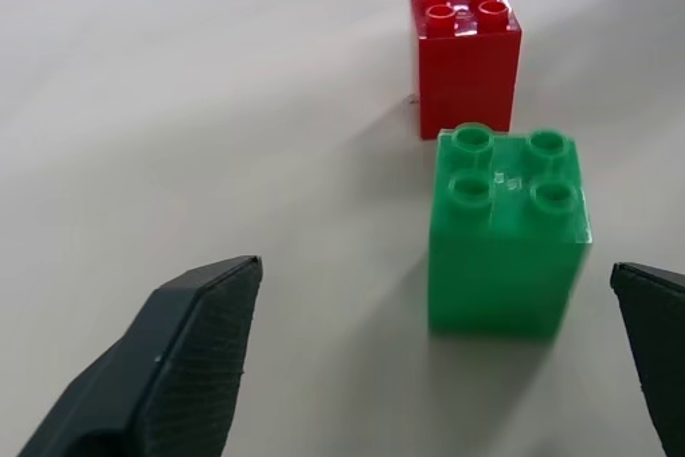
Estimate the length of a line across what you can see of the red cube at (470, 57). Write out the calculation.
Actual span ≈ 3.3 cm
Endpoints: (418, 62), (519, 54)
Apparent span = √((519 - 418)² + (62 - 54)²) = 101 px
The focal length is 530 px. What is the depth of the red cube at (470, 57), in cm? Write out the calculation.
Distance = focal length · actual span / apparent span = 530 · 3.3 / 101 = 17.3 cm
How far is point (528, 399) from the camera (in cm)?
11.6
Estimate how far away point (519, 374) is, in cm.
12.1
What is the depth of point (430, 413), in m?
0.117
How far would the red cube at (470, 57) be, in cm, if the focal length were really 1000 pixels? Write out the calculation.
Distance = focal length · actual span / apparent span = 1000 · 3.3 / 101 = 32.7 cm
